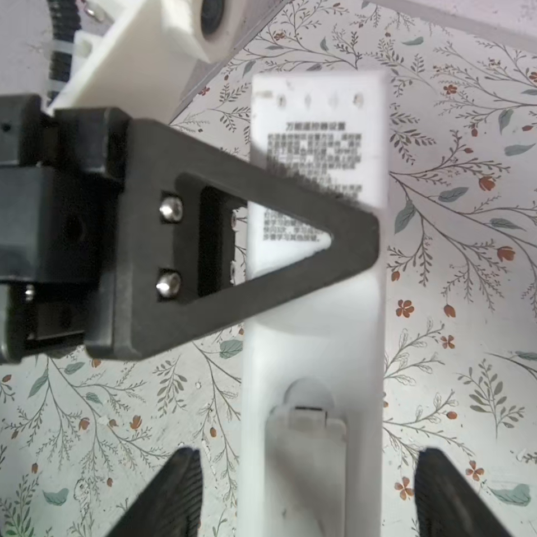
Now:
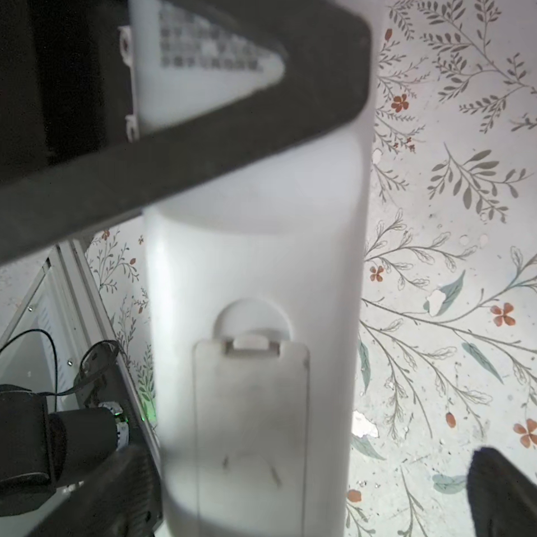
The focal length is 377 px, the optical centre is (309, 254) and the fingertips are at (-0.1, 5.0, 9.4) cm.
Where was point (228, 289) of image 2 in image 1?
[295, 371]
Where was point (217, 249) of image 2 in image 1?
[289, 345]
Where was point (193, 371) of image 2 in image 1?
[267, 430]
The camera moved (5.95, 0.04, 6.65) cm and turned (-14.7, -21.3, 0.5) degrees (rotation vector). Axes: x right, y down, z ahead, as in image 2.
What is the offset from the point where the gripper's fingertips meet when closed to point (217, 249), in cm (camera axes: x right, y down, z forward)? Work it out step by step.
Match in image 1: (289, 345)
Lens distortion: small
With the camera's turn undone = (289, 345) rotated by (14.7, 21.3, -0.5) degrees = (433, 247)
Shift in x = 433 − 217 = 216 px
Pixels from centre = 433 − 309 = 124 px
Depth = (focal length × move right − pixels from centre × move ahead) / shift = (377 × 5.95 − 124 × 6.65) / 216 = (2243.15 − 824.6) / 216 = 1418.55 / 216 = 6.6 cm
Right of the camera = (x − centre x) × depth / focal length = (217 − 309) × 6.6 / 377 = -1.6 cm
Down from the camera = (y − centre y) × depth / focal length = (249 − 254) × 6.6 / 377 = -0.1 cm
From the fingertips = (right, down, depth) − fingertips = (-1.6, -0.1, 6.6) − (-0.1, 5.0, 9.4) = (-1.5, -5.1, -2.8) cm
Is that point where the fingertips would close? no
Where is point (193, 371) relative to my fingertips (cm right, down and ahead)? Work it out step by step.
Match in image 1: (267, 430)
Lens distortion: small
With the camera's turn undone = (267, 430) rotated by (14.7, 21.3, -0.5) degrees = (409, 325)
Shift in x = 409 − 193 = 216 px
Pixels from centre = 409 − 309 = 100 px
Depth = (focal length × move right − pixels from centre × move ahead) / shift = (377 × 5.95 − 100 × 6.65) / 216 = (2243.15 − 665) / 216 = 1578.15 / 216 = 7.3 cm
Right of the camera ≈ -2.3 cm
Down from the camera ≈ 2.1 cm
From the fingertips = (right, down, depth) − fingertips = (-2.3, 2.1, 7.3) − (-0.1, 5.0, 9.4) = (-2.2, -2.9, -2.1) cm
Is that point where the fingertips would close? no
